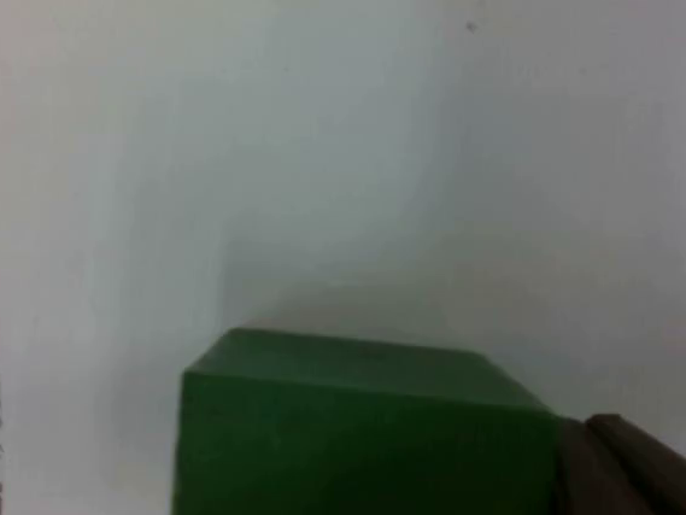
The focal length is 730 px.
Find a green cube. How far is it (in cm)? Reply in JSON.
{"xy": [361, 444], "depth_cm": 10.0}
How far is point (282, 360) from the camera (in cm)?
11.8
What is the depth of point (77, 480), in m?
0.153
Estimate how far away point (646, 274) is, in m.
0.146
